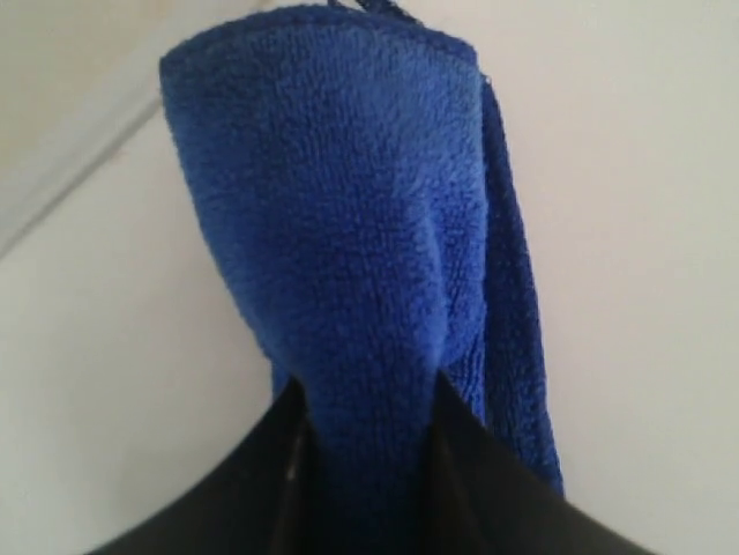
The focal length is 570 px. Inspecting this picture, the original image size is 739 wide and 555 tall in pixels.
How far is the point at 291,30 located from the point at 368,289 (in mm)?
44

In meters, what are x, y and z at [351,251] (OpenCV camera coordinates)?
(-0.003, 0.000, 0.092)

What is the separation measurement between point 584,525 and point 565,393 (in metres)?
0.086

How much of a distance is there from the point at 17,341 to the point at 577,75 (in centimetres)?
16.5

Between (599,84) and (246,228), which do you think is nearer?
(246,228)

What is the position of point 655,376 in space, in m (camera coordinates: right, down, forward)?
(0.073, 0.031, 0.146)

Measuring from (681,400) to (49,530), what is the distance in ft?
0.531

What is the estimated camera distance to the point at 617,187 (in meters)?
0.153

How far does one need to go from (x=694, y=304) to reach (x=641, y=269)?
1.6 cm

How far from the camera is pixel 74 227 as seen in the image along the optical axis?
153 mm

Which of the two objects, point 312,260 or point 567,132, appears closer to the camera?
point 312,260

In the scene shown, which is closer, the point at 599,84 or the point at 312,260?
the point at 312,260

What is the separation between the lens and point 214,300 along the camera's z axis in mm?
150

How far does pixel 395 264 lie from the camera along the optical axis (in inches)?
3.68

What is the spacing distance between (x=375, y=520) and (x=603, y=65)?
131 mm

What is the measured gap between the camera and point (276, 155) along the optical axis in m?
0.094

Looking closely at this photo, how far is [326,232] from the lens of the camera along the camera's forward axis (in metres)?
0.093

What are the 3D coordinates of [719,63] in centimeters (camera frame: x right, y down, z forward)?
(9.6, -5.2, 15.7)

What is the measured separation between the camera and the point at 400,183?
3.78 inches

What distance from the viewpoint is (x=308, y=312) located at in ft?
0.306

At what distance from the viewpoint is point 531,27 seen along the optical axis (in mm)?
158
